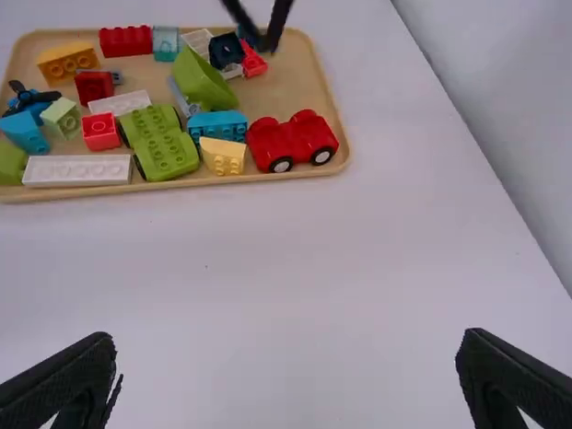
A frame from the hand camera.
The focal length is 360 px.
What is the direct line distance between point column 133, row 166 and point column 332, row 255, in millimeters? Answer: 221
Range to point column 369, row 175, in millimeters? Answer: 410
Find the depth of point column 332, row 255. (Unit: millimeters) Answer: 351
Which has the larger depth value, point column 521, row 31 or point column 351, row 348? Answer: point column 521, row 31
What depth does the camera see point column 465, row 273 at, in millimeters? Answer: 357
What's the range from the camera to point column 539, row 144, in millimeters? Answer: 402
